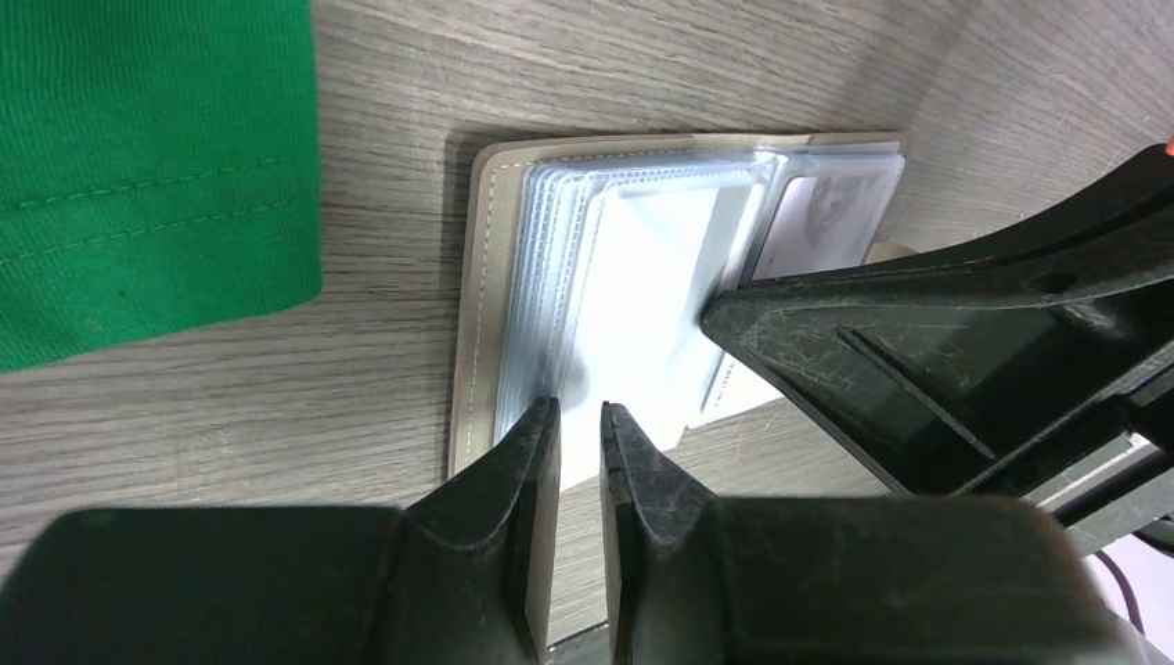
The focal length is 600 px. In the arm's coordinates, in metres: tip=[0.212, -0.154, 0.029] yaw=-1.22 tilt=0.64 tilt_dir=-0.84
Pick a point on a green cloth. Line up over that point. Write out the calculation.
Green cloth: pixel (161, 169)
Spot straight below the gripper: (560, 390)
Gap right in the image ≈ -0.062 m
Gap up in the image ≈ 0.074 m
Image right, in the arm's axes = (cos(yaw), sin(yaw)) = (cos(-1.22), sin(-1.22)) = (0.344, -0.939)
Image up, in the arm's axes = (-sin(yaw), cos(yaw)) = (0.939, 0.344)
Move = gap right × image right + gap up × image up = -0.062 × (0.344, -0.939) + 0.074 × (0.939, 0.344) = (0.048, 0.084) m
Goal = tip + move = (0.212, -0.154) + (0.048, 0.084) = (0.260, -0.070) m
Length of the move = √(0.048² + 0.084²) = 0.097 m
Lined up before the move (within 0.02 m)? 0.097 ≥ 0.02, so no
